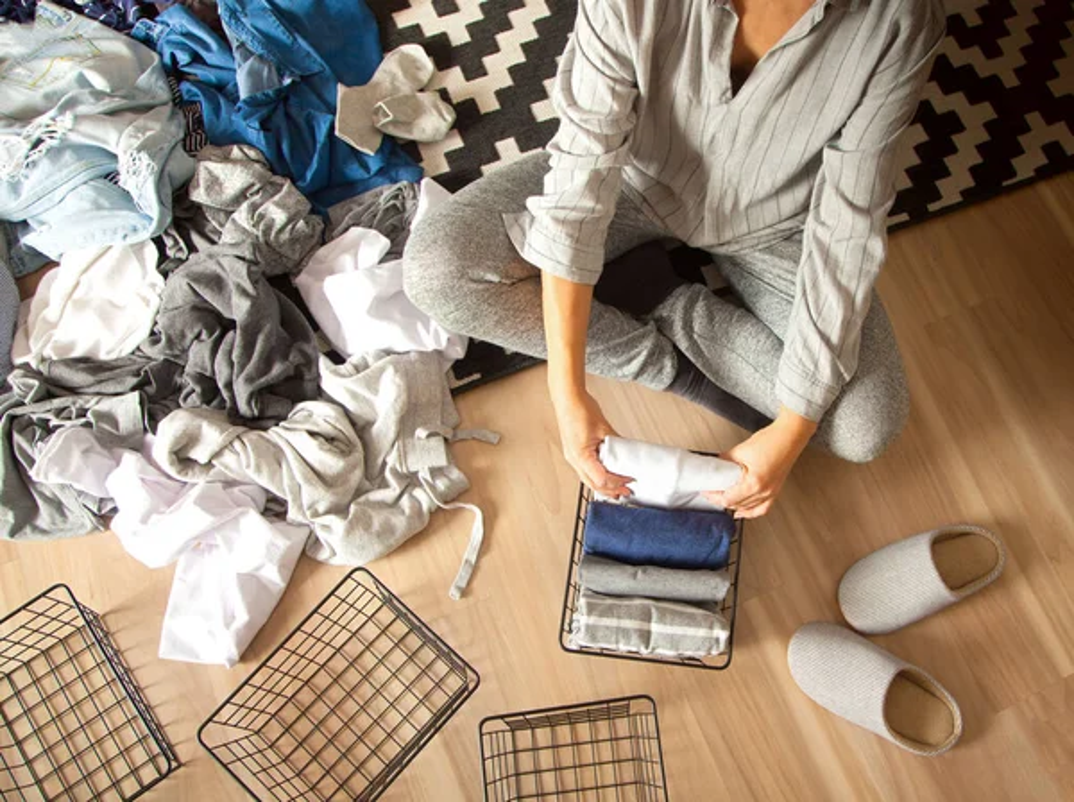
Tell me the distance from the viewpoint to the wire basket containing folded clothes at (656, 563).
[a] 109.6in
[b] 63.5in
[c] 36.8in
b
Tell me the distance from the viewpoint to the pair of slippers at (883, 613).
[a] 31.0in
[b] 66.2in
b
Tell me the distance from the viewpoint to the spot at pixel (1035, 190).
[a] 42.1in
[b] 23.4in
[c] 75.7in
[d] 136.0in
c
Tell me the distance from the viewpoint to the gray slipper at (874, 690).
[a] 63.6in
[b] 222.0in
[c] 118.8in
a
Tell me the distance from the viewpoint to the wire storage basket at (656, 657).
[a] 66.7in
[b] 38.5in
a
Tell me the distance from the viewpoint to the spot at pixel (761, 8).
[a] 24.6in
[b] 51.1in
b
